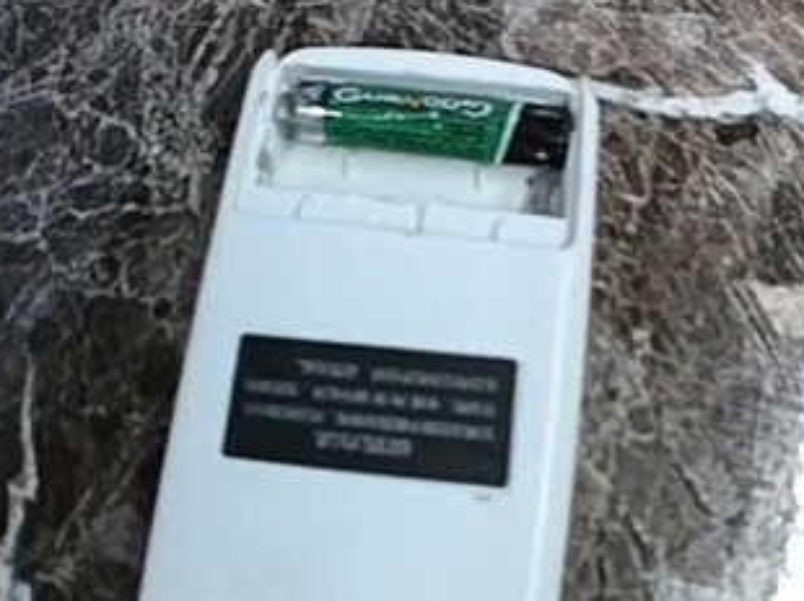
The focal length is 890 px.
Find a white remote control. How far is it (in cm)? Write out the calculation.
Position in the image: (356, 591)
Edge pixels: (161, 476), (566, 539)
Apparent size = √((566 - 161)² + (539 - 476)²) = 410 px
Real size ≈ 5.3 cm
Depth = focal length × real size / apparent size = 890 × 5.3 / 410 = 11.5 cm
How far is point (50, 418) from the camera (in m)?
0.14
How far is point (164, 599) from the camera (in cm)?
10.9
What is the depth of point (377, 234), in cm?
12.1
